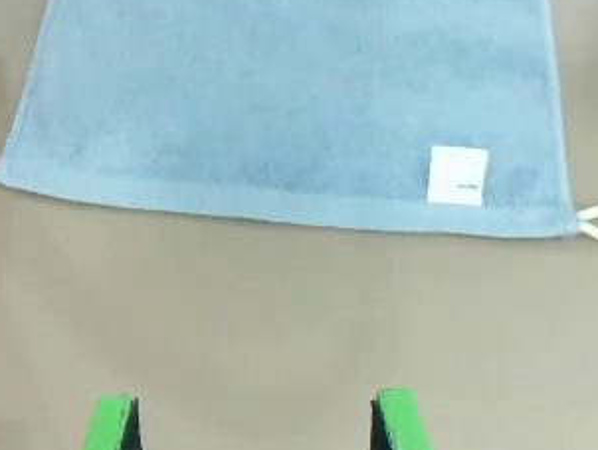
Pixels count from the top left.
From the viewpoint of this photo, the tan table at pixel column 218, row 326 is 14.8 inches away.
The camera's distance to the grey-blue towel at pixel column 292, row 18 comes out to 17.5 inches.
The straight-line distance between the grey-blue towel at pixel column 292, row 18 and the tan table at pixel column 218, row 326 is 7.9 inches.
A straight line from the point at column 490, row 290 to the point at column 175, row 232 would be 7.0 inches long.
The depth of the point at column 557, row 60 is 17.2 inches.
